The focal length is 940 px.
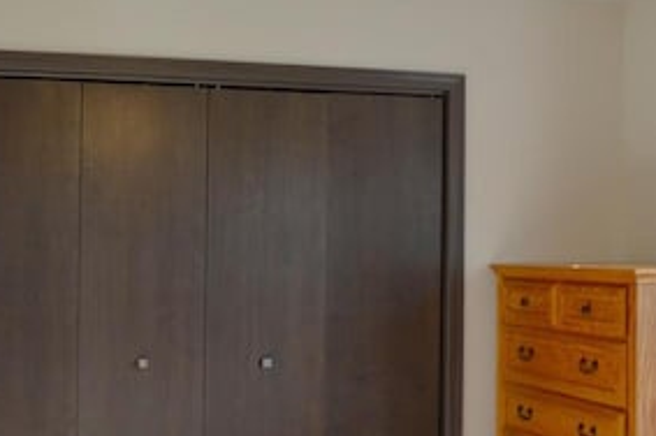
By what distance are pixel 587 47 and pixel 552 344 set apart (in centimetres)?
124

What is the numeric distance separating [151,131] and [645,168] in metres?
1.84

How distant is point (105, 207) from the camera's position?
317 centimetres

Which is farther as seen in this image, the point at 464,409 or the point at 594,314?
the point at 464,409

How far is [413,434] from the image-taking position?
11.4 feet

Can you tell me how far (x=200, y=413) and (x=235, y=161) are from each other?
2.93 ft

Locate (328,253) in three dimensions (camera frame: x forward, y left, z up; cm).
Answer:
(338, 0, -13)

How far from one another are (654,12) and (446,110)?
0.86 metres

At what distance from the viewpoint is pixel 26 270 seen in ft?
10.2

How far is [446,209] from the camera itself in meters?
3.51

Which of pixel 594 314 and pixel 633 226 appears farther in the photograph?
pixel 633 226

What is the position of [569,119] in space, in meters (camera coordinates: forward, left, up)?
(3.69, -0.92, 0.38)

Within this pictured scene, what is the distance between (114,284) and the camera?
3.17m

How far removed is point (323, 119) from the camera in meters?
3.40

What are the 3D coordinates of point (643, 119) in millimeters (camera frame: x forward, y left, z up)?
(3635, -1185, 372)

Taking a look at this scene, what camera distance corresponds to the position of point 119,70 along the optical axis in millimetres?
3174

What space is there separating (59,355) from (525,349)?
1.61 m

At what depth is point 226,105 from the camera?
3301 mm

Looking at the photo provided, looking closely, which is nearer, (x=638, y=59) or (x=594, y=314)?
(x=594, y=314)

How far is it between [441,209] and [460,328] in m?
0.44

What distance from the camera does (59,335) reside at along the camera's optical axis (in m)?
3.12
